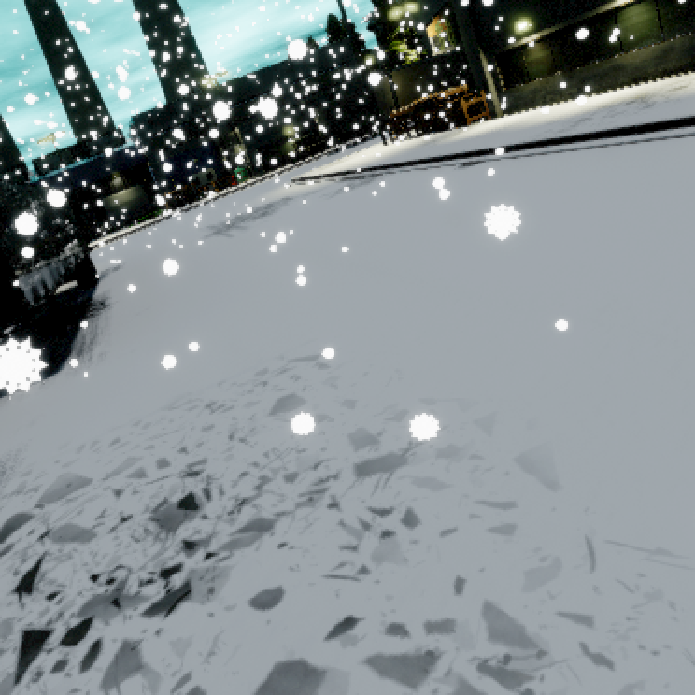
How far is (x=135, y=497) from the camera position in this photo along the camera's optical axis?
5.43 m

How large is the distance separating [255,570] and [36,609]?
1776 mm

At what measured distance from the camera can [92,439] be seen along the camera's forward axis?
23.3 feet

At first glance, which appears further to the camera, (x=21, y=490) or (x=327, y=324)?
(x=327, y=324)

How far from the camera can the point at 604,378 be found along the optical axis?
4.99 m

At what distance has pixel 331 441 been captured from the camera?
5321 millimetres

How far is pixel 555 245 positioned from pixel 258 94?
2326 inches

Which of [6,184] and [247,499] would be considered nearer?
[247,499]

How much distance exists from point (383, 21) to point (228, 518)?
6378 cm

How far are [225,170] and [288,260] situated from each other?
5045cm

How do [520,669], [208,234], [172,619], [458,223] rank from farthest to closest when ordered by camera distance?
1. [208,234]
2. [458,223]
3. [172,619]
4. [520,669]

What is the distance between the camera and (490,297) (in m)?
7.33

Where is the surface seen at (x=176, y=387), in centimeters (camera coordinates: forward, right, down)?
(793, -235, 53)

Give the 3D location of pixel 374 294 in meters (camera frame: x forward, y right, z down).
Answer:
(8.94, 0.34, -0.82)

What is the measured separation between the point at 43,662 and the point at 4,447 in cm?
504

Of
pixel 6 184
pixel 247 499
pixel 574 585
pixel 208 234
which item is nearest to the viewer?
pixel 574 585

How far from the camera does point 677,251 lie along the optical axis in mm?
6865

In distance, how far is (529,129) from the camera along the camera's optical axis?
18.1 metres

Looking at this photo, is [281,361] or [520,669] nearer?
[520,669]

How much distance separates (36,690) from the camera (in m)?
3.60

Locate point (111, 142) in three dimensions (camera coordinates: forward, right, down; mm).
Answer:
(64897, -27810, -24104)

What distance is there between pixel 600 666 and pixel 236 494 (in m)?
2.87

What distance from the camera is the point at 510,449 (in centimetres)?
449
